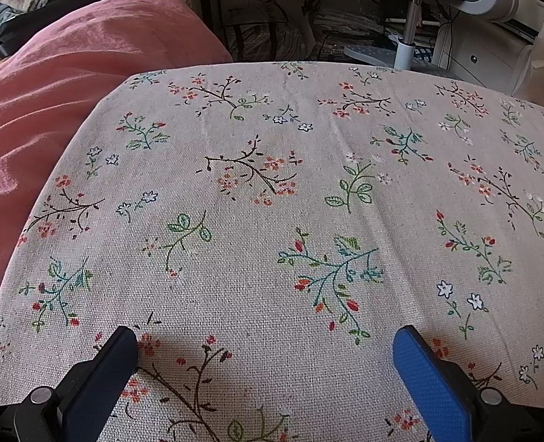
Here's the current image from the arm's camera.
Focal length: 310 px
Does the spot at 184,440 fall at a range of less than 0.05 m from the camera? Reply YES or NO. NO
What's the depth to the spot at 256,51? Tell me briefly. 1.037 m, roughly.
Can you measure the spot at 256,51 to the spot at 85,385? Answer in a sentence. The distance is about 1.186 m.
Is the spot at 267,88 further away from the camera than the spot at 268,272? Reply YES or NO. YES
